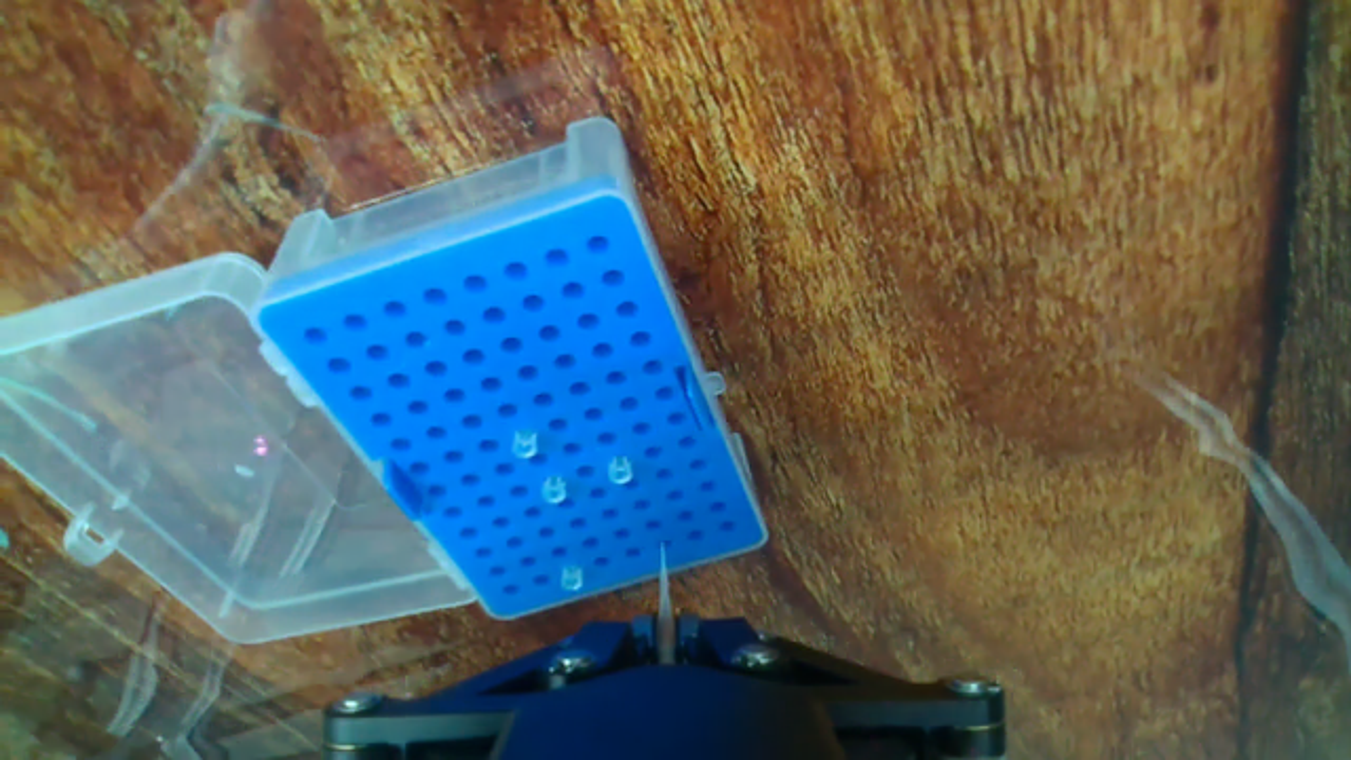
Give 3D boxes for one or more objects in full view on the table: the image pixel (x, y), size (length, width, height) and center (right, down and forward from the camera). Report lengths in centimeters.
blue pipette tip box: [514, 353], [11.9, 8.2, 3.5], [-3.2, 0.2, 23.7] cm

